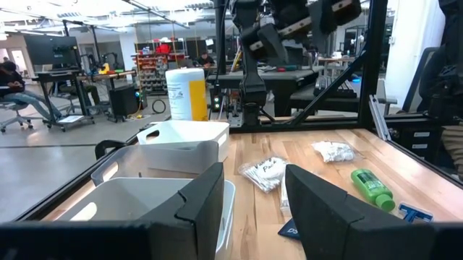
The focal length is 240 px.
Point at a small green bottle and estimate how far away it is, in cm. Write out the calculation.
Position in the image: (375, 191)
Opposite edges: (354, 171), (392, 209)
Span in pixels = √((392 − 354)² + (209 − 171)²) = 54 px
Actual span ≈ 8.1 cm
Depth = focal length × actual span ÷ span in pixels = 240 × 8.1 ÷ 54 = 36.0 cm
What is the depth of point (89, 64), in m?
3.883
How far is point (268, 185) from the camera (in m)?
0.377
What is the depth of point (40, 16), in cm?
382.7
